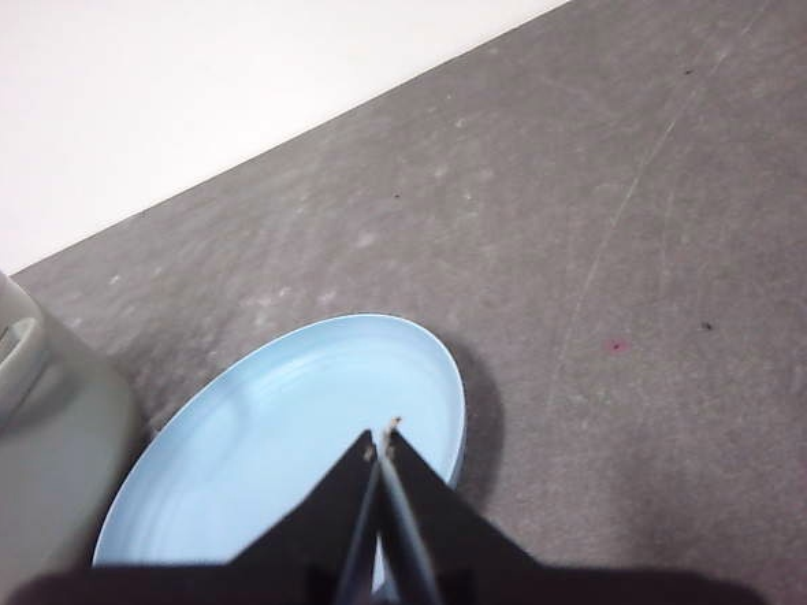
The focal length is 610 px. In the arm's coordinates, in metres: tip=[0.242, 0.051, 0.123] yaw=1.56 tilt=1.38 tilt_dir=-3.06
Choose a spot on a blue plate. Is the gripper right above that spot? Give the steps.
Blue plate: pixel (272, 452)
Spot straight below the gripper: below the image
Error right in the image ≈ -0.116 m
Error up in the image ≈ 0.146 m
Image right, in the arm's axes = (cos(yaw), sin(yaw)) = (cos(1.56), sin(1.56)) = (0.011, 1.000)
Image up, in the arm's axes = (-sin(yaw), cos(yaw)) = (-1.000, 0.011)
Move = error right × image right + error up × image up = -0.116 × (0.011, 1.000) + 0.146 × (-1.000, 0.011) = (-0.147, -0.114) m
Goal = tip + move = (0.242, 0.051) + (-0.147, -0.114) = (0.095, -0.063) m
Length of the move = √((-0.147)² + (-0.114)²) = 0.186 m
Lined up (within 0.02 m)? 0.186 ≥ 0.02, so no
